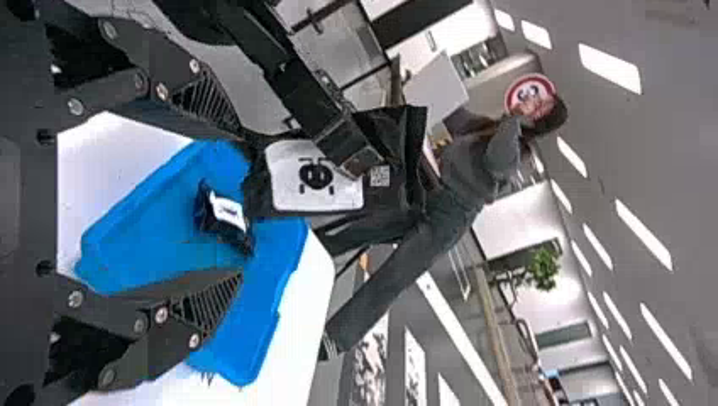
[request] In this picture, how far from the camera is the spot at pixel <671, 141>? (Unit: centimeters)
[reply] 328.1
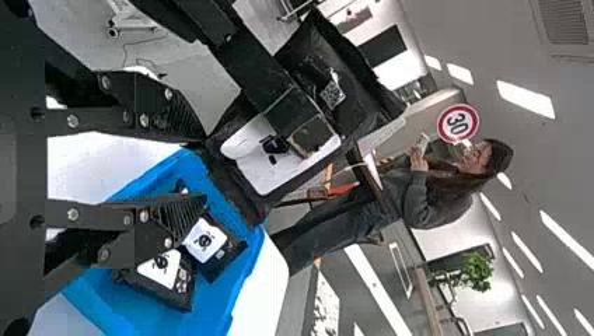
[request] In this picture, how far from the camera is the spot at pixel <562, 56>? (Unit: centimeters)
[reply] 261.1
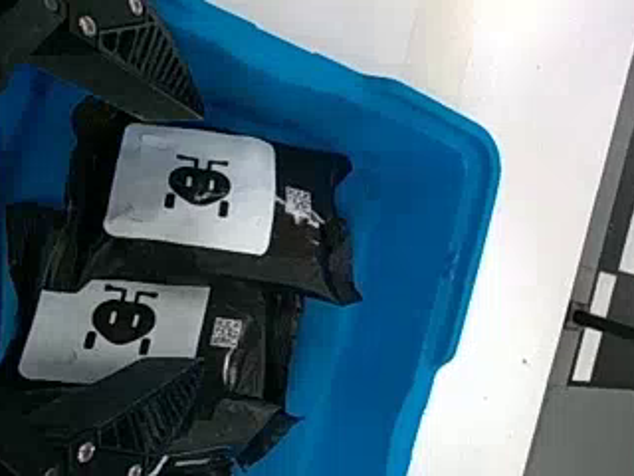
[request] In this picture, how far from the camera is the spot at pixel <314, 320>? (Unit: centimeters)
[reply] 26.3
